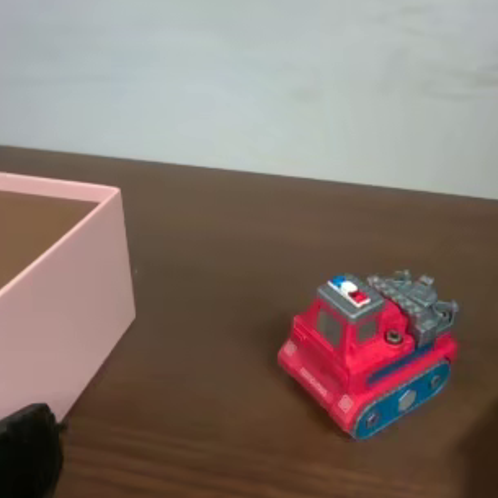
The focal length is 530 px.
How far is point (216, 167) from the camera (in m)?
0.636
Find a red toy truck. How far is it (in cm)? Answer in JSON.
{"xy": [369, 348], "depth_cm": 28.9}
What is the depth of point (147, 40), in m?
0.573
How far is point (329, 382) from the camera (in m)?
0.296
